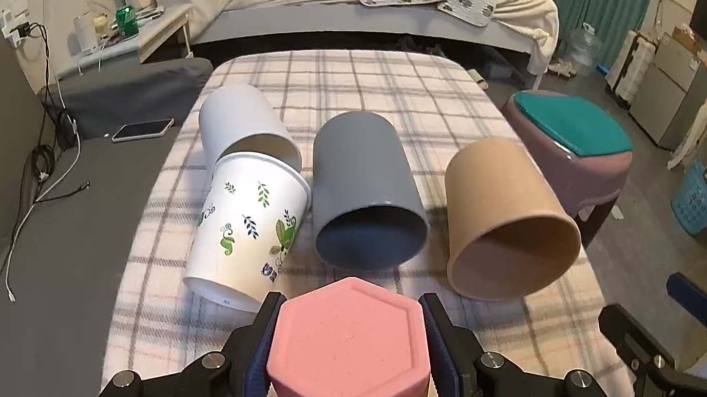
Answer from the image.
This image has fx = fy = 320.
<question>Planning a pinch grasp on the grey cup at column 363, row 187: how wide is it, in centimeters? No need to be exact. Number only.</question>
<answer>6</answer>
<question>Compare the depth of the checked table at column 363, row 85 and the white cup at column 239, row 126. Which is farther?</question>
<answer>checked table</answer>
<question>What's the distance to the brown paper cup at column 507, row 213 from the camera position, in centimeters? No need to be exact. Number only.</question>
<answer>15</answer>
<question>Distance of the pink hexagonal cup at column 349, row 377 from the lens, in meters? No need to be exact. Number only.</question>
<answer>0.08</answer>
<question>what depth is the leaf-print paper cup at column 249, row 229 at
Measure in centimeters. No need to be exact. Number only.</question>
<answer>16</answer>
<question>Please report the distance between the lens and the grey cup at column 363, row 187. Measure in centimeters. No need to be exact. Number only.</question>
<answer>17</answer>
